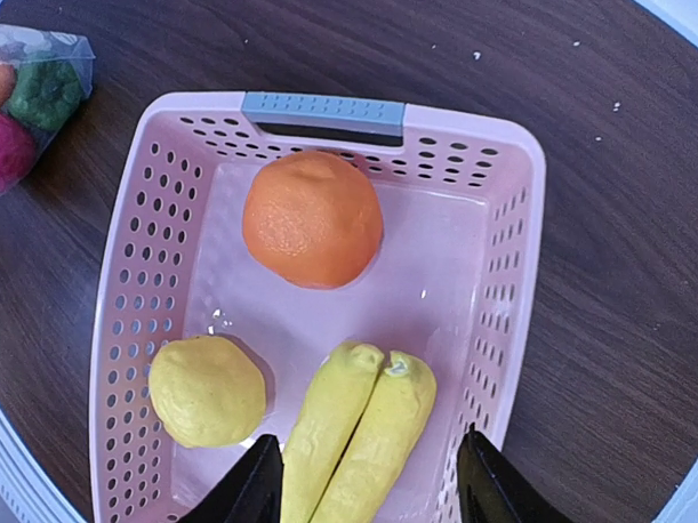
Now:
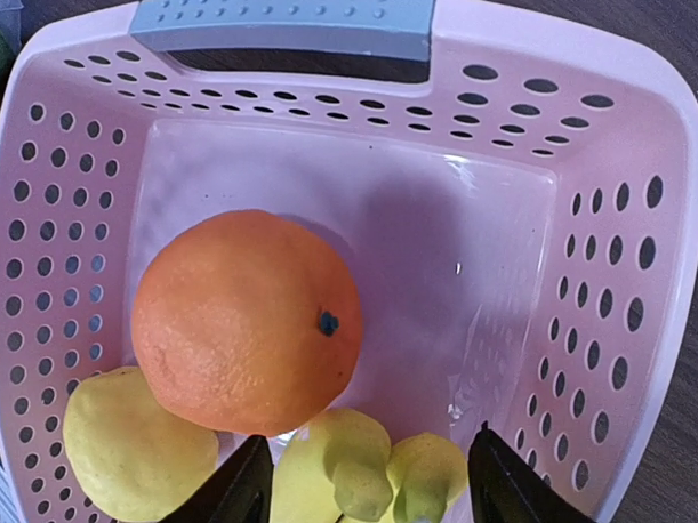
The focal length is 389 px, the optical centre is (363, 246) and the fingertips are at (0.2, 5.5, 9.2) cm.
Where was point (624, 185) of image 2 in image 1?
[513, 197]
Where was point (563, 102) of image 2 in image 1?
[473, 153]
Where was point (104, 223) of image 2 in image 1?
[184, 231]
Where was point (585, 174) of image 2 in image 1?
[499, 196]
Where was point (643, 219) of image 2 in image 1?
[519, 210]
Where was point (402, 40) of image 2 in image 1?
[389, 127]
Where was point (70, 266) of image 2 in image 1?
[160, 257]
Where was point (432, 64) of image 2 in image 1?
[404, 138]
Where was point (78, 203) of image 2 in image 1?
[171, 214]
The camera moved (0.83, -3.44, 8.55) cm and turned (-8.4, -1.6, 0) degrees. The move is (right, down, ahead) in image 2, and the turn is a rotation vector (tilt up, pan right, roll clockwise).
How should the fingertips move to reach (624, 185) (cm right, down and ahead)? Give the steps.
Match in image 1: (513, 197)
Lens distortion: too large to triangulate
Depth by eye ~ 8.9 cm
Right of the camera ~ 7.2 cm
Down from the camera ~ -1.7 cm
Offset = (right, down, depth) - fingertips = (7.2, -1.7, 8.9) - (0.2, 5.5, 9.2) = (7.0, -7.2, -0.3) cm
Is that point where the fingertips would close? no
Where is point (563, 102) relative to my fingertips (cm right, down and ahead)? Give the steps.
Match in image 1: (473, 153)
Lens distortion: too large to triangulate
Depth by eye ~ 8.1 cm
Right of the camera ~ 4.9 cm
Down from the camera ~ -3.5 cm
Offset = (right, down, depth) - fingertips = (4.9, -3.5, 8.1) - (0.2, 5.5, 9.2) = (4.7, -9.0, -1.1) cm
Is that point where the fingertips would close? no
